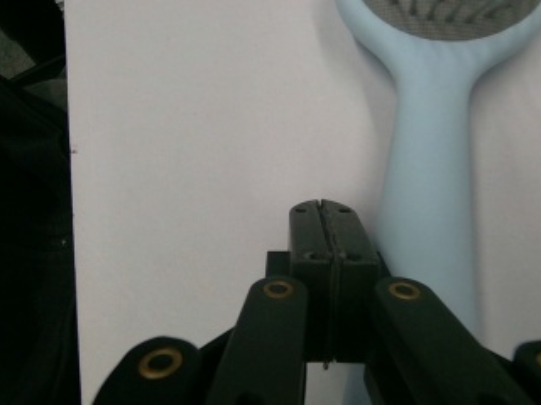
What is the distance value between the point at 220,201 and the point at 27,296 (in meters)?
0.139

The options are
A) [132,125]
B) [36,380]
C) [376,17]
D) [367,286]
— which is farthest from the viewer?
[36,380]

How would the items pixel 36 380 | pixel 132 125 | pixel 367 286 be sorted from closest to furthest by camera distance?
pixel 367 286 < pixel 132 125 < pixel 36 380

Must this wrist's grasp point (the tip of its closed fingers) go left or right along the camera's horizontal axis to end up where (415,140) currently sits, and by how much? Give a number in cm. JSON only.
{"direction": "right", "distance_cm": 2.4}

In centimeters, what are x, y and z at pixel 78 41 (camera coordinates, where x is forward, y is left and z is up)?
(15.9, 8.2, 6.9)

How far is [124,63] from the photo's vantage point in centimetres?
15.1

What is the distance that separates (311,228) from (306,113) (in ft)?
0.195

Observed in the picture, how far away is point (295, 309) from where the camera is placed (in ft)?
0.205

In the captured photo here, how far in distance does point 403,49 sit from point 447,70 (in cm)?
1.7

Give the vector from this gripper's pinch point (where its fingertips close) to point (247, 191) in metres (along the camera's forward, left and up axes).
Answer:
(0.015, 0.020, 0.010)

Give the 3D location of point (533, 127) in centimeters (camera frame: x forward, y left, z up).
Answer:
(11.5, -8.5, 2.4)

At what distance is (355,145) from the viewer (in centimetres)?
12.4

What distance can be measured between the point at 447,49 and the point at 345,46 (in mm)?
37

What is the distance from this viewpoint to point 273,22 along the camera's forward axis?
0.143 m

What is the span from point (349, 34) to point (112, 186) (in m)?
0.104

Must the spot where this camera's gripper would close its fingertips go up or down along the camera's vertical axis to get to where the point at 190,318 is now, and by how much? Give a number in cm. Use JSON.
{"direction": "down", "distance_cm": 3.1}

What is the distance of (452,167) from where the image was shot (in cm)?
8.9

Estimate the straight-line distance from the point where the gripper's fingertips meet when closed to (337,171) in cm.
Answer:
2.3

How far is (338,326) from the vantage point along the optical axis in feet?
0.243

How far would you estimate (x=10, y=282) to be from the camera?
0.633 ft

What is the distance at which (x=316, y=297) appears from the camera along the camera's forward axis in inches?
2.89

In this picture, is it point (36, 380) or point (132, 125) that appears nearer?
point (132, 125)

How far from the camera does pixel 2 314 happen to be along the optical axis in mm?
185

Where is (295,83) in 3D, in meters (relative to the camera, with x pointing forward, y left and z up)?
(0.134, -0.009, 0.044)

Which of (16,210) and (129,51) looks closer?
(129,51)

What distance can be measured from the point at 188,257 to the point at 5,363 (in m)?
0.126

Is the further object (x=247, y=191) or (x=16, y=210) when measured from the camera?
(x=16, y=210)
